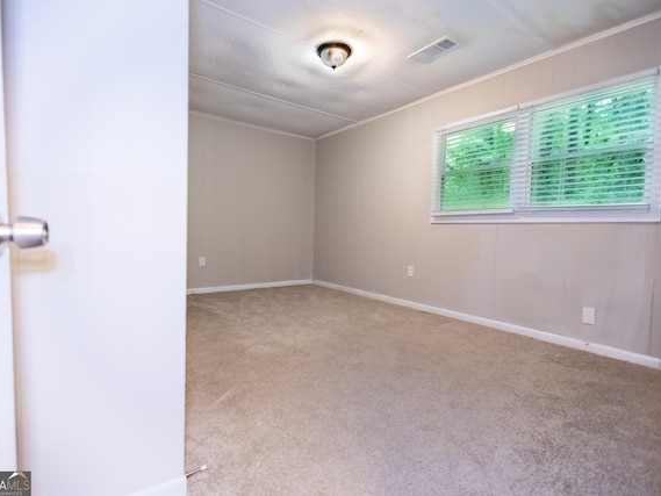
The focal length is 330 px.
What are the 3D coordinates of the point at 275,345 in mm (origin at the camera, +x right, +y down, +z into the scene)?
(-416, 740, 2521)

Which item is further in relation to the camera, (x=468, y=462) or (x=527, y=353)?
(x=527, y=353)

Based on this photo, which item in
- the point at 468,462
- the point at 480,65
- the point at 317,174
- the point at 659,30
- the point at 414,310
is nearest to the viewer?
the point at 468,462

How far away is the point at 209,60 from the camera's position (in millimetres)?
2865

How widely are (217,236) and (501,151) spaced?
3519 mm

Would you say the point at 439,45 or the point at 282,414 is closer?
the point at 282,414

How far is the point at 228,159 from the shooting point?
4.56m

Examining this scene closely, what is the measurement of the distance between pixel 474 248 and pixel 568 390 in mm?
1579

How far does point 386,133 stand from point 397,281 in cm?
184

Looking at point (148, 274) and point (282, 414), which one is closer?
point (148, 274)

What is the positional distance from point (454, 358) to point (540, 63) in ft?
8.11

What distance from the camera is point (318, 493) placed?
1099 mm

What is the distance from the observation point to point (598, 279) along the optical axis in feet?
8.02

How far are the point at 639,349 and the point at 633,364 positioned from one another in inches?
4.4

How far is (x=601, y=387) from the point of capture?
190 cm

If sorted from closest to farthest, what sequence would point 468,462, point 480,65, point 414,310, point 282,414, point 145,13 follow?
point 145,13
point 468,462
point 282,414
point 480,65
point 414,310

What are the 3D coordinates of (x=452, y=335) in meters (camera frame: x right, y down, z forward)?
(1.03, 0.74, 2.83)

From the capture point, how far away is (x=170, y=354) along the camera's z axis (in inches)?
40.5

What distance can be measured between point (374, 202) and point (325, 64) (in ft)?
6.24

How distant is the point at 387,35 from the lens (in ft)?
8.06

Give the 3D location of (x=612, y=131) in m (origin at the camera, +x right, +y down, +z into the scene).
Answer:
(1.99, -0.82, 2.36)

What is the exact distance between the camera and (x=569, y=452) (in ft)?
4.34

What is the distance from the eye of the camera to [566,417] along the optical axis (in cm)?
158
